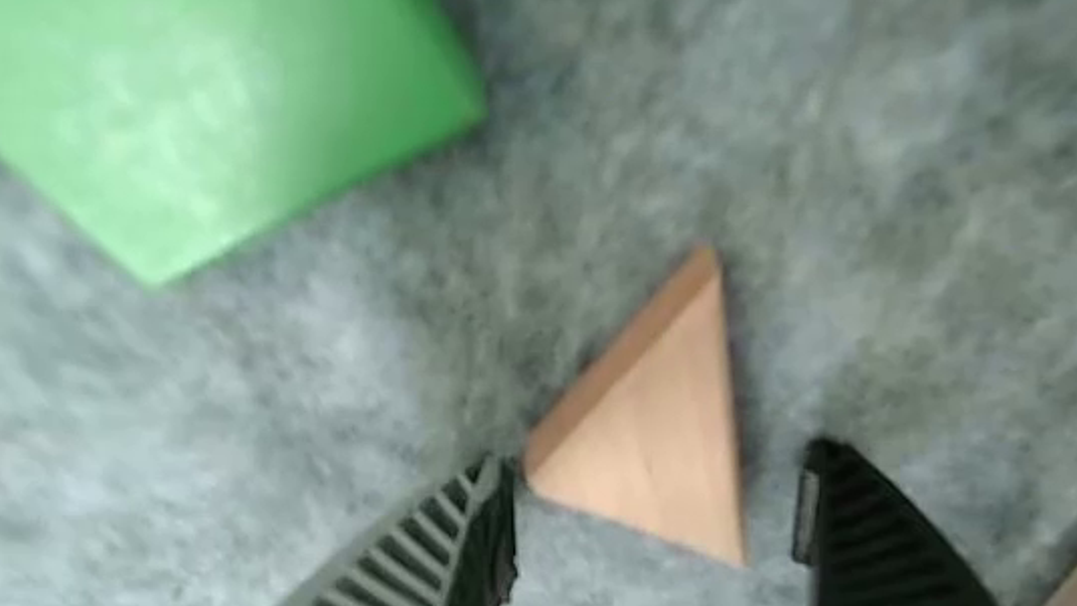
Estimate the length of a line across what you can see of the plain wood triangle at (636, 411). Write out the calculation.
Real size ≈ 2.3 cm
Edge pixels: (544, 418), (733, 405)
Size in the image = √((733 - 544)² + (418 - 405)²) = 189 px
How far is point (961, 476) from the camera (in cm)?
12.2
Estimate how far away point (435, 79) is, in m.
0.070
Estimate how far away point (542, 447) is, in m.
0.108
